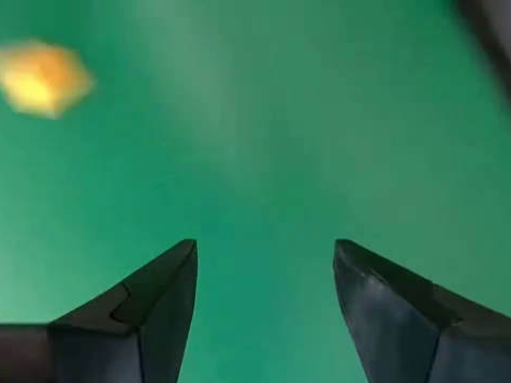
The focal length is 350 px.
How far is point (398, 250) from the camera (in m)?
0.218
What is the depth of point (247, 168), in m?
0.222
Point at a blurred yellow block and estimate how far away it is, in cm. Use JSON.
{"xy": [37, 77], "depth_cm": 22.9}
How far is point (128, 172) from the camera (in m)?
0.230
